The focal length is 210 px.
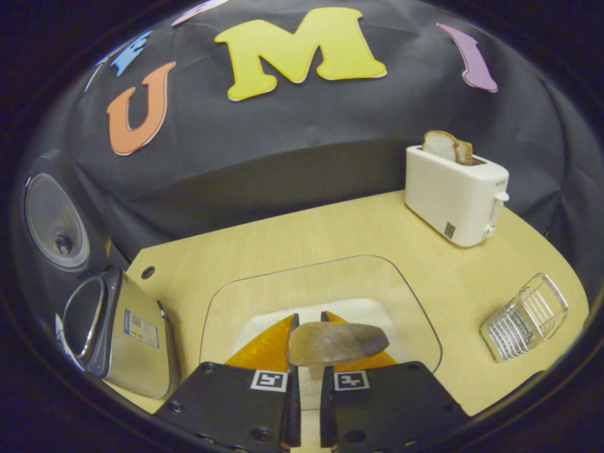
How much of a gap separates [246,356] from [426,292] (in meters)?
0.288

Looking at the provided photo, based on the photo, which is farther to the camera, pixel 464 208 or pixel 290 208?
pixel 290 208

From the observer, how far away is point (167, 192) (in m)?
0.525

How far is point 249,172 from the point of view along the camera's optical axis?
1.616 ft

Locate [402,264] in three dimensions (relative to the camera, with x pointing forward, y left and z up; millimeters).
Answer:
(324, -174, -71)

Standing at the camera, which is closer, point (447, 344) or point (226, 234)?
point (447, 344)

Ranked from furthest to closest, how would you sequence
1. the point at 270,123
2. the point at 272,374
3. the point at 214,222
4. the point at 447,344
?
1. the point at 214,222
2. the point at 270,123
3. the point at 447,344
4. the point at 272,374

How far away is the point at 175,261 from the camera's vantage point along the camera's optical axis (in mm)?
494

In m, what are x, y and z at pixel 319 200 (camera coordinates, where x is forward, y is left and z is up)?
(0.552, -0.046, 0.081)

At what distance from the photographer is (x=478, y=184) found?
0.767 feet

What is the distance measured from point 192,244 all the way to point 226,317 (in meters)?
0.340

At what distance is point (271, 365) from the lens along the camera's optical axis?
7.4cm

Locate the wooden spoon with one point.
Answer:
[338, 343]

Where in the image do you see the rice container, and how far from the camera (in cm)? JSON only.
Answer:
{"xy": [324, 277], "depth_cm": 34.1}

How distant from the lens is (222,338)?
26.0 cm

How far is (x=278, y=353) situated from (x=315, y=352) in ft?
0.067

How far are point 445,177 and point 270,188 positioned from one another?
40.5cm

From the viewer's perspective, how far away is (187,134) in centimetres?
42.5

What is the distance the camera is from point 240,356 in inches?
3.17
